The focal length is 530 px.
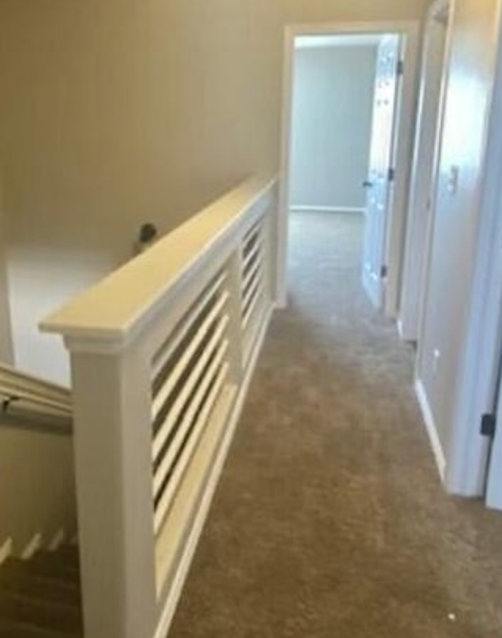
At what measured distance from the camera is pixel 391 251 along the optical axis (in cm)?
390

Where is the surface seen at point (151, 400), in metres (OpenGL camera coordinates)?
(-0.26, -0.19, -1.41)

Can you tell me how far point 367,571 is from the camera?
1997 millimetres

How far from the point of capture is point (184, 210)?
4.04 metres

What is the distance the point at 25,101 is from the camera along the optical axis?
3.80 m

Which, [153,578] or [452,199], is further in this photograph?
[452,199]

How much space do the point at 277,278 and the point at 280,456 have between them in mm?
1827

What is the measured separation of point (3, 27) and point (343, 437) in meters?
3.70

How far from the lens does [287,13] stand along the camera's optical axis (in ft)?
11.2

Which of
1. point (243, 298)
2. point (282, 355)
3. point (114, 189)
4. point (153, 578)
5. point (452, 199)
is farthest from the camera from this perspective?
point (114, 189)

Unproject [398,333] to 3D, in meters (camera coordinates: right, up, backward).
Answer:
(0.99, -0.05, -3.79)

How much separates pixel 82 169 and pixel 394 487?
3.11 meters

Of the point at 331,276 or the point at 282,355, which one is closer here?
the point at 282,355

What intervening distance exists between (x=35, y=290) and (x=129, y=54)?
2.12 m

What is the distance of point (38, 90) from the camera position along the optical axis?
148 inches

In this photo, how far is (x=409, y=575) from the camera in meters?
2.00

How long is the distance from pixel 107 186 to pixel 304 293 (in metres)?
1.83

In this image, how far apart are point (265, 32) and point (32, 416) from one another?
113 inches

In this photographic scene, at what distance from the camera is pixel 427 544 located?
2.13 m

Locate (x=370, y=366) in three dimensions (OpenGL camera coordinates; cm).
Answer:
(70, -24, -334)

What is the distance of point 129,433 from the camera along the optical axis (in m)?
1.22

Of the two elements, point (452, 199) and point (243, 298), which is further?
point (243, 298)

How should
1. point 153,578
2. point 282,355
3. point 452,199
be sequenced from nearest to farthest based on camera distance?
1. point 153,578
2. point 452,199
3. point 282,355
